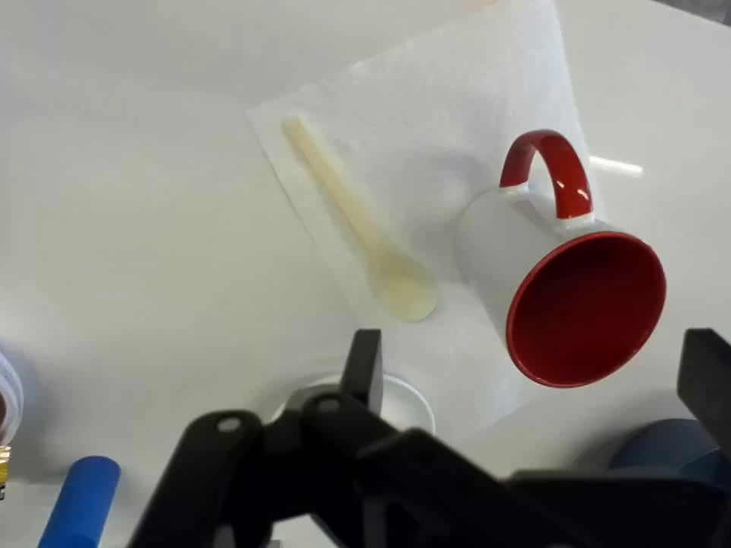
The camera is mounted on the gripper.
Input: Please work out how wide the small white mug at (566, 276) is. I need it in millimetres. Format: JSON
Output: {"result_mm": 75}
Input: Before I go further, how long is the small white mug at (566, 276), in millimetres? Format: JSON
Output: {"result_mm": 127}
Input: Say the depth of the small white mug at (566, 276). I need it in millimetres. Format: JSON
Output: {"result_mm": 340}
